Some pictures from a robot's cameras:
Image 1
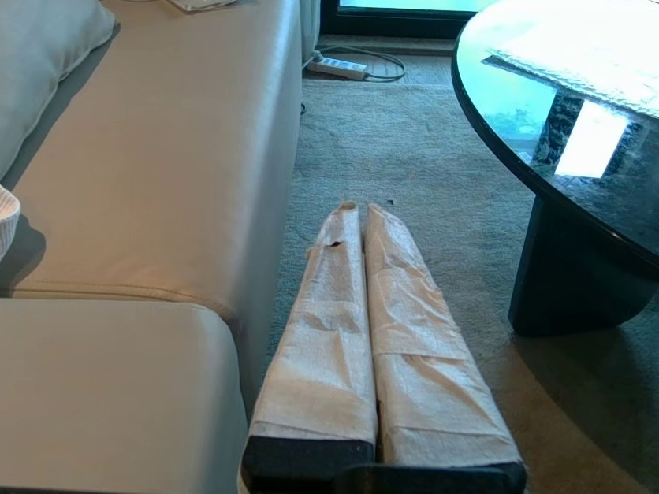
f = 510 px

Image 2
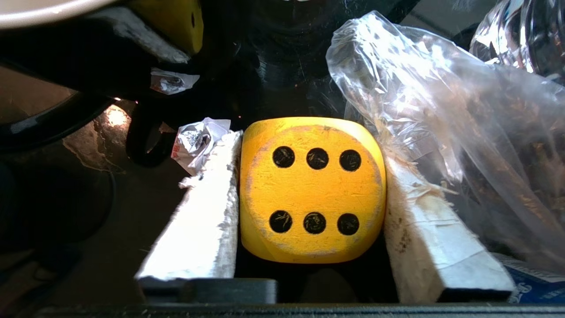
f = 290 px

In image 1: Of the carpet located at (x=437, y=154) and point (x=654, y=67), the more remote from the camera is the carpet located at (x=437, y=154).
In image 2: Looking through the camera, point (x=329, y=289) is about 14 cm away.
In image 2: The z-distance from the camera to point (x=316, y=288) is 15 cm.
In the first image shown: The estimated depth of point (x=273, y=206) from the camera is 61 cm.
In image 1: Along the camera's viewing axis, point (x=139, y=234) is 46 cm out.
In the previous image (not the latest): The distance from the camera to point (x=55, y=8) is 60 cm.
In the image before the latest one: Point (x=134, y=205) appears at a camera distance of 48 cm.
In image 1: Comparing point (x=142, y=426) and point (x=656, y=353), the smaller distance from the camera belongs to point (x=142, y=426).
